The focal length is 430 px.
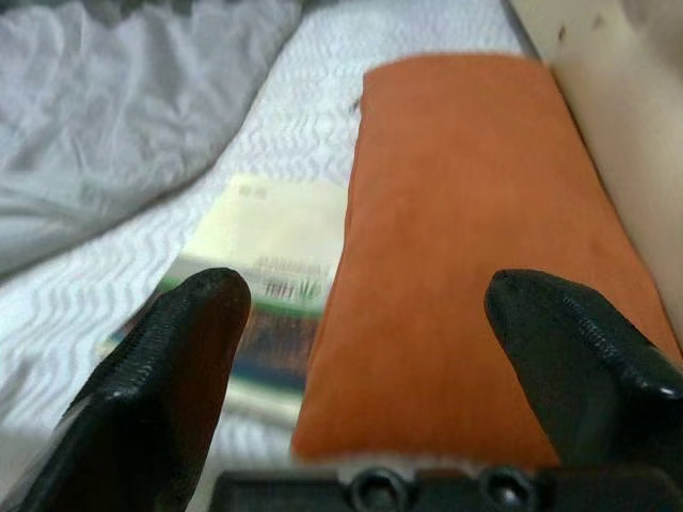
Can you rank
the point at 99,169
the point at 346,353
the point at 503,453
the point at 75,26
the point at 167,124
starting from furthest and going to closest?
the point at 75,26 > the point at 167,124 > the point at 99,169 > the point at 346,353 > the point at 503,453

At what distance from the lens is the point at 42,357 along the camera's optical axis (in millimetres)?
417

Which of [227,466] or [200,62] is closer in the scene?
[227,466]

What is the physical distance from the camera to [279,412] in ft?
1.158

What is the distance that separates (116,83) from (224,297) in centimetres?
84.2

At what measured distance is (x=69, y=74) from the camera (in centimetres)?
82.8

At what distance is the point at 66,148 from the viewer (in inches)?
24.82

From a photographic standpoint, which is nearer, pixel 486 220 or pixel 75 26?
pixel 486 220

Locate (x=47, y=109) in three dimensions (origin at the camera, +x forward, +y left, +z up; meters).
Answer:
(0.746, 0.510, 0.247)

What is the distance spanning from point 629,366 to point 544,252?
23.6 centimetres

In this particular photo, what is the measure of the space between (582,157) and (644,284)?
5.26 inches

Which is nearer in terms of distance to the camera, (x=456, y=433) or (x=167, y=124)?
(x=456, y=433)

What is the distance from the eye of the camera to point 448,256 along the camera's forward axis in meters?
0.283

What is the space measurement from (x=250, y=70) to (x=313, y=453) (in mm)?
669

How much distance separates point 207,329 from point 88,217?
51.4 centimetres

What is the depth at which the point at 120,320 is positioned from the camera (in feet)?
1.416

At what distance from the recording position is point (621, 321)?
0.229 ft

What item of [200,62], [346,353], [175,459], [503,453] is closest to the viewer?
[175,459]

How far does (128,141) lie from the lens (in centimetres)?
60.2

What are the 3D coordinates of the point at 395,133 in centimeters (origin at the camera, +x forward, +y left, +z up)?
(40.7, -5.1, 11.1)

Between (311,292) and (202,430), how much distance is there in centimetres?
34.5

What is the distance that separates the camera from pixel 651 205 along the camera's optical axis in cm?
28.7

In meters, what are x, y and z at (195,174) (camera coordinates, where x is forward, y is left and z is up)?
(0.578, 0.195, 0.104)
